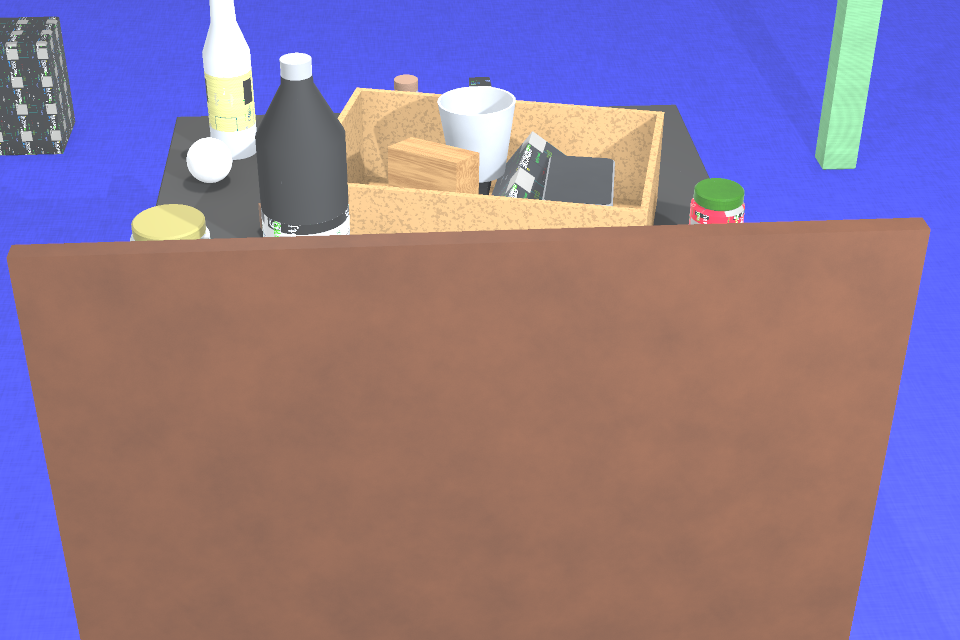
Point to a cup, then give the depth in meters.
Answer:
[480, 127], 1.670 meters

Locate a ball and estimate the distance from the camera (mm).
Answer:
(209, 160), 1801 mm

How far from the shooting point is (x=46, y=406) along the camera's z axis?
117.8 centimetres

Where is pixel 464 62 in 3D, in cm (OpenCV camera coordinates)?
(-4.4, -72.7, 409.8)

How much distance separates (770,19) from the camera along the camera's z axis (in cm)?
439.9

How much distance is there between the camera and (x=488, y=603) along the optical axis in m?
1.332

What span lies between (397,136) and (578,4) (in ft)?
9.230

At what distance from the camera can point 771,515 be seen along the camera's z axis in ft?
4.267

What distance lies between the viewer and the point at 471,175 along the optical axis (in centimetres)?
165.9

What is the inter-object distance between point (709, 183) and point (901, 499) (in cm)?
108.1

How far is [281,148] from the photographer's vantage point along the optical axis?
1386 mm

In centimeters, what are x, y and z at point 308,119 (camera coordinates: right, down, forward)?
(-16.4, -19.1, 138.4)

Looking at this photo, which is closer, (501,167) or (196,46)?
(501,167)

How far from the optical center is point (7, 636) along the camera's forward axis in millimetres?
2196

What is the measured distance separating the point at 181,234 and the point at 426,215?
0.858 ft

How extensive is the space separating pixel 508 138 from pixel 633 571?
59.6cm

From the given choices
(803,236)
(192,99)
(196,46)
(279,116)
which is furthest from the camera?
(196,46)

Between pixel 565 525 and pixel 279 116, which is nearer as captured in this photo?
pixel 565 525

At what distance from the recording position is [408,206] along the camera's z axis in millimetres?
1573
